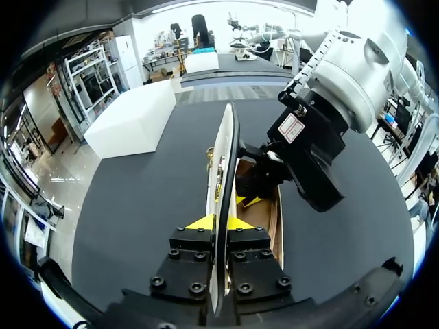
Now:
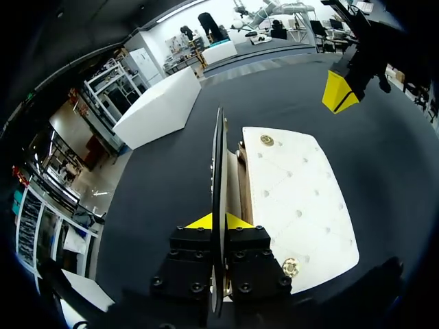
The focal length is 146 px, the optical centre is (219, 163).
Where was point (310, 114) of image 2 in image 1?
hidden
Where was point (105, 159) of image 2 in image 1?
[68, 145]
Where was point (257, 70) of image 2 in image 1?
[235, 98]
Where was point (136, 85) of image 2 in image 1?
[112, 73]
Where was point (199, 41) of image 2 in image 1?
[185, 41]
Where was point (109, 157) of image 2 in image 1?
[71, 145]
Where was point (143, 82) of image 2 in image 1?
[119, 72]
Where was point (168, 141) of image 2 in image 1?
[138, 162]
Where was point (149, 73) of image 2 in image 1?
[127, 63]
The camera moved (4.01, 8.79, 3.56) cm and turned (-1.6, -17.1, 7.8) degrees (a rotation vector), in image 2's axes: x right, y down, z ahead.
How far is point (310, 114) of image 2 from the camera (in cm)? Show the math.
Match in image 1: hidden, so can't triangulate
Depth by eye ≈ 29.9 cm
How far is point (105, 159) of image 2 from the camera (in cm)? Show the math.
Match in image 1: (68, 145)
Lens distortion: too large to triangulate
Depth by eye ≈ 320.2 cm
